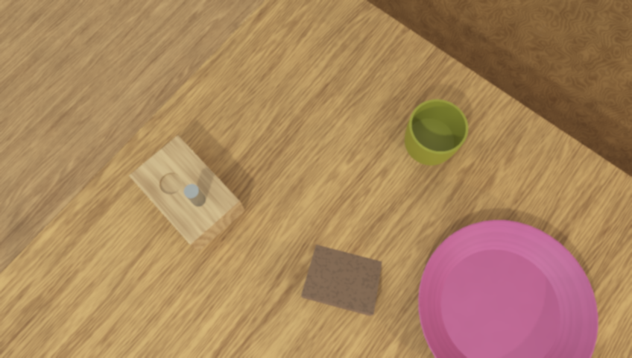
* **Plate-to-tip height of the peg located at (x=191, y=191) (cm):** 3
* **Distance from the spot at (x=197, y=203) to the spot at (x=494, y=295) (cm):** 32
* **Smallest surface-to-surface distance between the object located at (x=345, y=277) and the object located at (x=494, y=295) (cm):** 4
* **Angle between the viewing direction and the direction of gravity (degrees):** 17
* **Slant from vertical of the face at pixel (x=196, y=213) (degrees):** 90
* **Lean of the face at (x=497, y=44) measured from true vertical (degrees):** 0
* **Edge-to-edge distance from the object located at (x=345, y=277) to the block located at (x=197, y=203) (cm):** 9
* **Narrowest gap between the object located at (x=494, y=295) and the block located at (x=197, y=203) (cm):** 20
